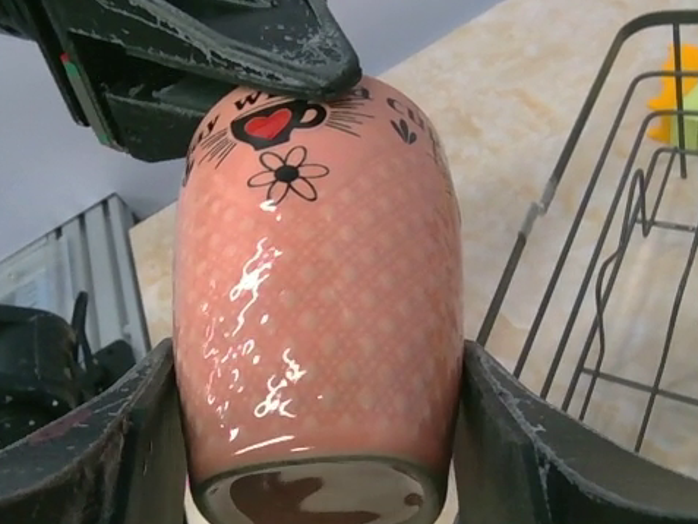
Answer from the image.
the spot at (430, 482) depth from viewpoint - 112 millimetres
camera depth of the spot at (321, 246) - 114 millimetres
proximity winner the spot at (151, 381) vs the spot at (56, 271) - the spot at (151, 381)
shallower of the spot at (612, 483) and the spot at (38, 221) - the spot at (612, 483)
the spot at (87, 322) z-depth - 575 millimetres
